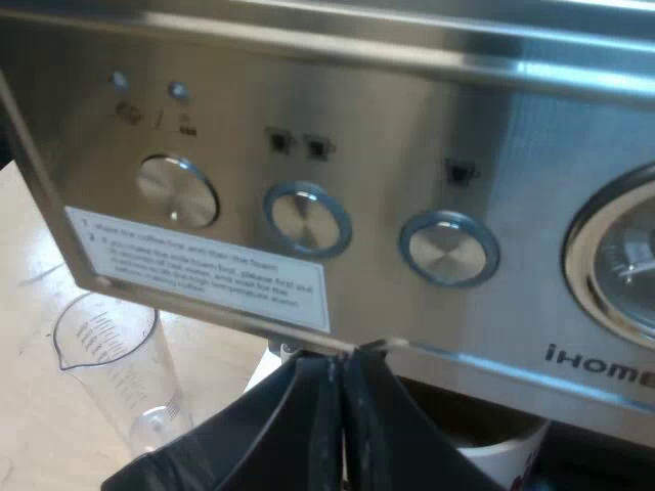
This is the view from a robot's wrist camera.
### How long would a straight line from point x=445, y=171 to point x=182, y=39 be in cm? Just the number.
5.1

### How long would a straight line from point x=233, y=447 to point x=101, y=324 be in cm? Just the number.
19.1

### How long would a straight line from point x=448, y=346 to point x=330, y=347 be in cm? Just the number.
3.2

